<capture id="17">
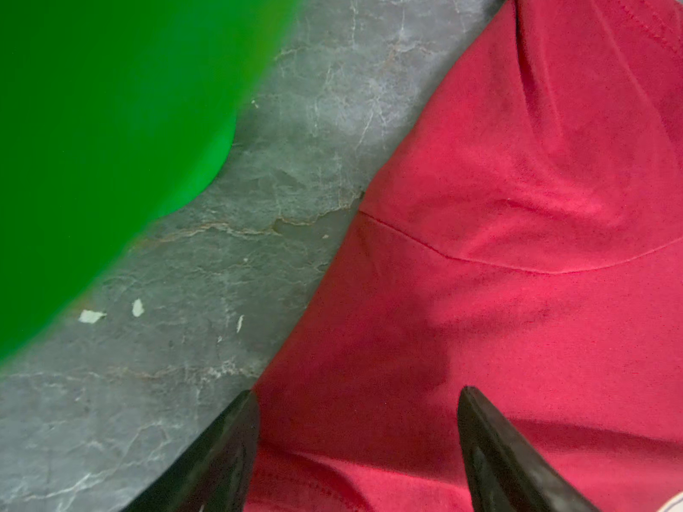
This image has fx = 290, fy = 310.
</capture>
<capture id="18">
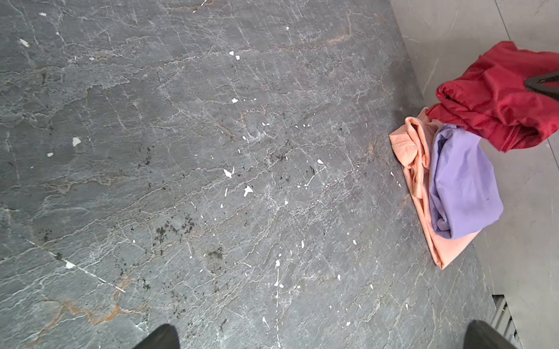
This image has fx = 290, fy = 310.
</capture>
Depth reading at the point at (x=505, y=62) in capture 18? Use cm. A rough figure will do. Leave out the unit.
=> 43
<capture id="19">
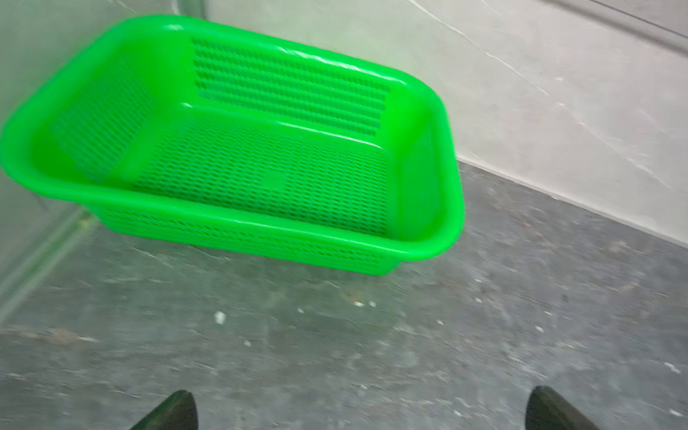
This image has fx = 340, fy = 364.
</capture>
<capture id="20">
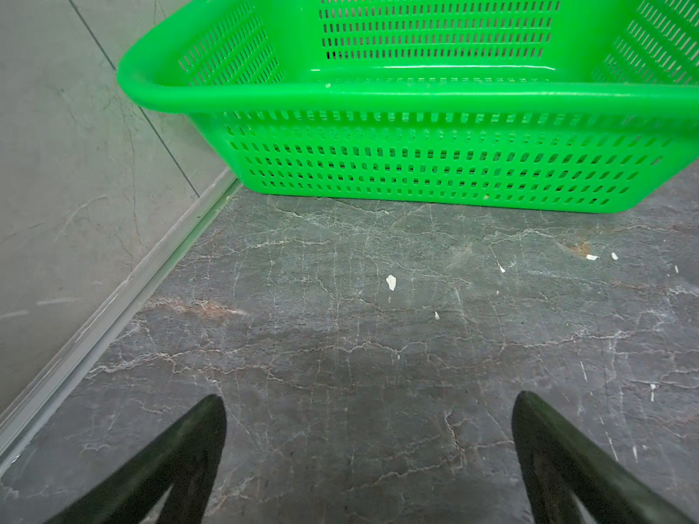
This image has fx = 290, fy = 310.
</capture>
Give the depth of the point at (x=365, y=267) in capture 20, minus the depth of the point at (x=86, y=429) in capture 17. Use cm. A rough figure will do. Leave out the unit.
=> 10
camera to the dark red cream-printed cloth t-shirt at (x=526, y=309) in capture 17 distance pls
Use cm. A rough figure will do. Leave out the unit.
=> 11
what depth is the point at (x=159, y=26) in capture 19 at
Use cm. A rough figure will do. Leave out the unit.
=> 39
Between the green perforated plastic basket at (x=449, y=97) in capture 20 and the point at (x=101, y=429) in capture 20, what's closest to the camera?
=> green perforated plastic basket at (x=449, y=97) in capture 20
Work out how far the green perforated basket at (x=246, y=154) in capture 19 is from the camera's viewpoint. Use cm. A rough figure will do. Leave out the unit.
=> 42
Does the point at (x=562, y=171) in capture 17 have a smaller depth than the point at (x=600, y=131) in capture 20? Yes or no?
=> yes
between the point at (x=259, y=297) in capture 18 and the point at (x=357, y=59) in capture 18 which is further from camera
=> point at (x=357, y=59) in capture 18
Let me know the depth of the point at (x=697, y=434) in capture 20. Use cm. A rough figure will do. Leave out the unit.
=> 12
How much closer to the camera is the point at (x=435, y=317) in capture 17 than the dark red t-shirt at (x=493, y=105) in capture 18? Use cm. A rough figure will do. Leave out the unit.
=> 29
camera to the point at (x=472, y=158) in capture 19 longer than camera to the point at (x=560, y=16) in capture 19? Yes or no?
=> yes
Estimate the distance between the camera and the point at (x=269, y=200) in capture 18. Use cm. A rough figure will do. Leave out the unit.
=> 30
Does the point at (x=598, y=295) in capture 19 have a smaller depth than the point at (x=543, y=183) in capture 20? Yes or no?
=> no
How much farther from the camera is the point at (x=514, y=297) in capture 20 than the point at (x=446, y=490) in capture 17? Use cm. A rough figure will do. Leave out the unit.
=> 7
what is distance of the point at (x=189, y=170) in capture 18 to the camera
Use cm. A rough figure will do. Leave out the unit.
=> 27
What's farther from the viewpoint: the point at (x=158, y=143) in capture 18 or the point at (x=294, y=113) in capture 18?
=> point at (x=294, y=113) in capture 18
